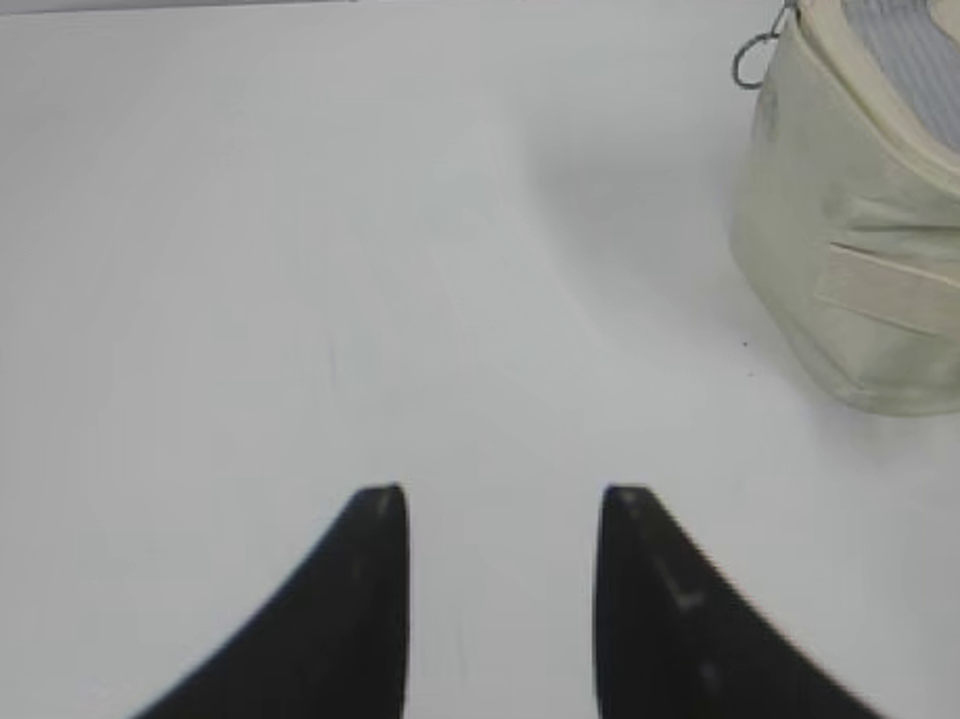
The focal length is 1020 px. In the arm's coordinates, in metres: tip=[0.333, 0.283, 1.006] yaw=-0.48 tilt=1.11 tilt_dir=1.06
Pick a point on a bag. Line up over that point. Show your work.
Bag: pixel (950, 249)
Where the gripper would land: below the image
Offset right in the image ≈ 0.157 m
Offset up in the image ≈ 0.181 m
Image right, in the arm's axes = (cos(yaw), sin(yaw)) = (cos(-0.48), sin(-0.48)) = (0.887, -0.462)
Image up, in the arm's axes = (-sin(yaw), cos(yaw)) = (0.462, 0.887)
Move = offset right × image right + offset up × image up = 0.157 × (0.887, -0.462) + 0.181 × (0.462, 0.887) = (0.223, 0.088) m
New position = tip + move = (0.333, 0.283) + (0.223, 0.088) = (0.556, 0.371) m
Distance to move = √(0.223² + 0.088²) = 0.240 m
Lined up before moving (within 0.02 m)? 0.240 ≥ 0.02, so no
